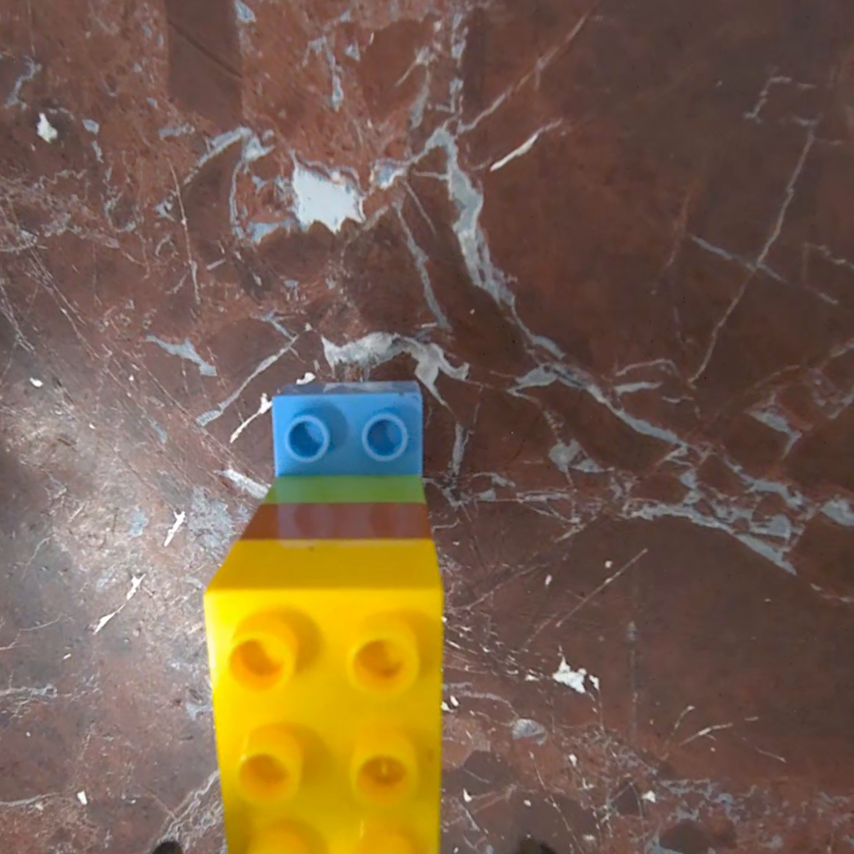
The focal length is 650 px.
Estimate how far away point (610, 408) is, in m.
0.191
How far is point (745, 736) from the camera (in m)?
0.216
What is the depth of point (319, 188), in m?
0.179
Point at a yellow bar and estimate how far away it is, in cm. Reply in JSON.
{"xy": [331, 747], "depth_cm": 9.0}
